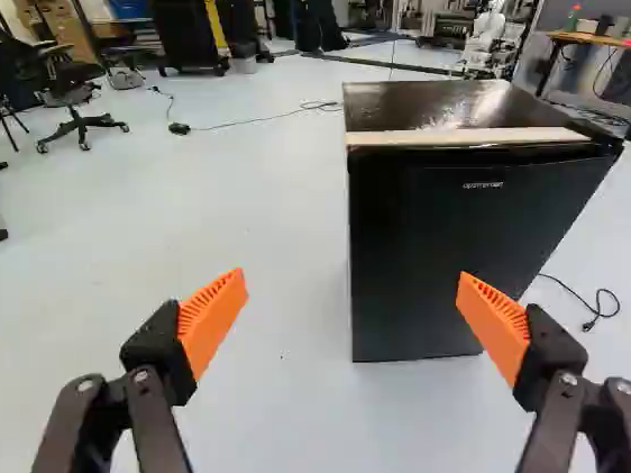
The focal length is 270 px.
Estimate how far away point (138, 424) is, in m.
0.086
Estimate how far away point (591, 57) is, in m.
2.601
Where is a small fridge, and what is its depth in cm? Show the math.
Position in the image: (460, 236)
Edges: (348, 223), (578, 215)
Size in the image = sqrt((578 - 348)^2 + (223 - 215)^2) = 230 px
True size: about 45.5 cm
Distance = focal length * true size / size in the image = 270 * 45.5 / 230 = 53.4 cm
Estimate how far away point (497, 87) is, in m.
0.702
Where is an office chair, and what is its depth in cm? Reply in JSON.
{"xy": [80, 118], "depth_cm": 213.9}
